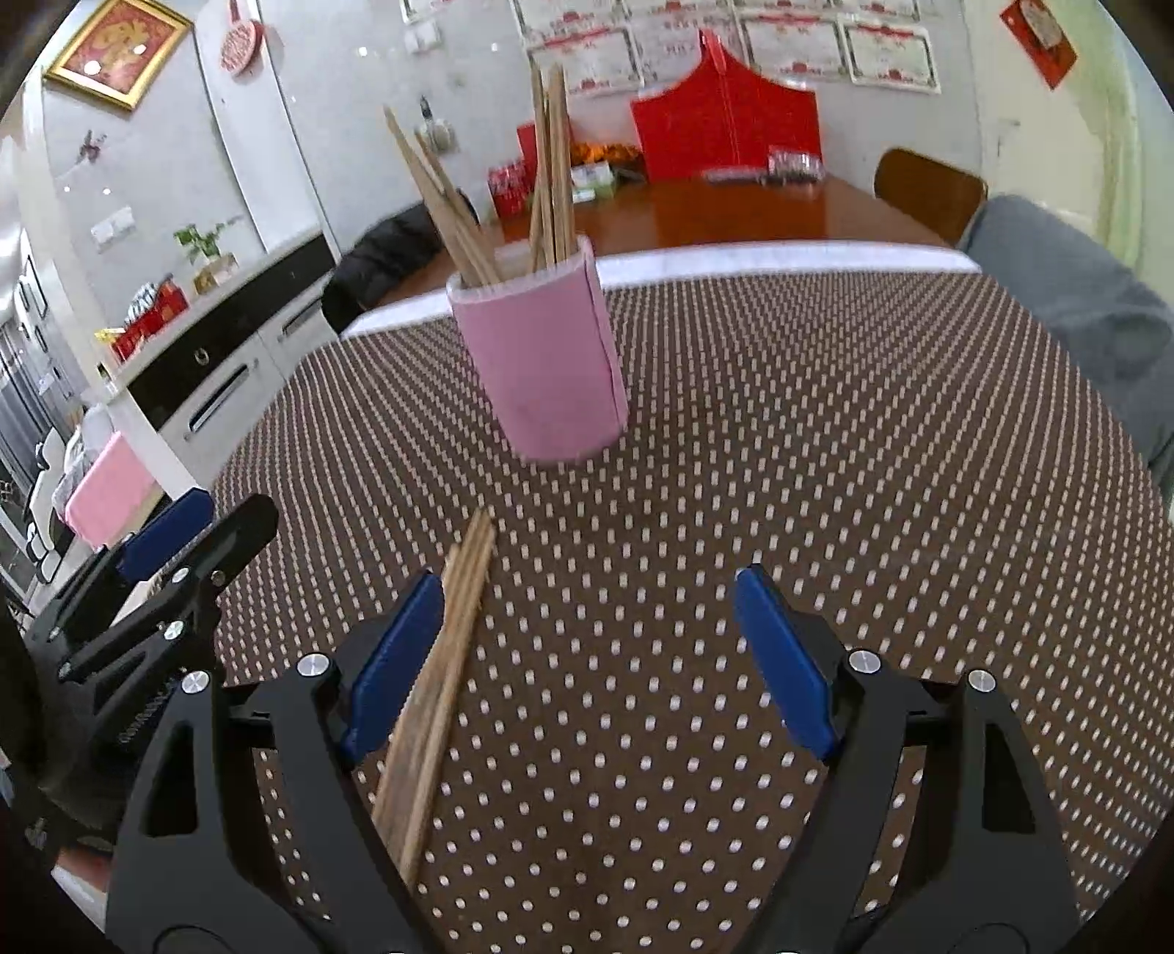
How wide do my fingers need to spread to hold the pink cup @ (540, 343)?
7.5cm
